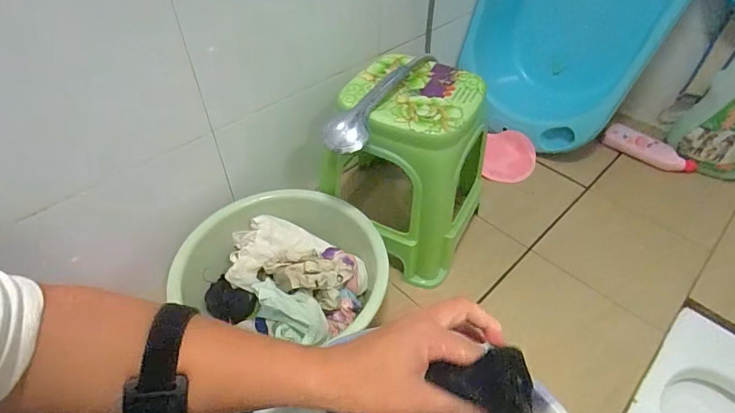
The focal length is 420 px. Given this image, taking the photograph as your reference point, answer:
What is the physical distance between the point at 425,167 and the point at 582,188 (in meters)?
0.56

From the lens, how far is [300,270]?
71.7 centimetres

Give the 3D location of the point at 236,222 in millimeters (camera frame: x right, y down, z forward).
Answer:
(-265, 33, 853)

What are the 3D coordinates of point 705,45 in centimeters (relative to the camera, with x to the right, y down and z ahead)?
(81.4, -38.7, 101.1)

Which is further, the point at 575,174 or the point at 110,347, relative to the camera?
the point at 575,174

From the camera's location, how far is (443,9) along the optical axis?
1.10m

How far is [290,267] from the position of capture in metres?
0.74

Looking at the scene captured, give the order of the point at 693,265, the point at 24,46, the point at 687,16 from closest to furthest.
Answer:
the point at 24,46 < the point at 693,265 < the point at 687,16

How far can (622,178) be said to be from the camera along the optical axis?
3.560 ft

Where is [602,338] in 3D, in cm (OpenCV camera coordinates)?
(44.4, 24.9, 79.6)

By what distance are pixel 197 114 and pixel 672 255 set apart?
1030 millimetres

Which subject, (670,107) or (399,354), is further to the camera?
(670,107)

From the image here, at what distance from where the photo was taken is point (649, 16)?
1054mm

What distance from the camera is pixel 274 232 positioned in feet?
2.75

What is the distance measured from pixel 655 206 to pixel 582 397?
543mm

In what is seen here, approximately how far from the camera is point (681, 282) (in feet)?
2.86

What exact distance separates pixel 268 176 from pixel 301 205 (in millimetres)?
117

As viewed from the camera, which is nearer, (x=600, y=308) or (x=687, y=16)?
(x=600, y=308)

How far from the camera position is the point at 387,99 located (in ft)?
2.43

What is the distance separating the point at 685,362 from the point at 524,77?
765 mm

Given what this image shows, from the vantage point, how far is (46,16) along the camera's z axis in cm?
54.8

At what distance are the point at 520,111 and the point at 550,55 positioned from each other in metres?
0.19

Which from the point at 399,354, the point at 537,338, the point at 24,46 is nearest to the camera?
the point at 399,354
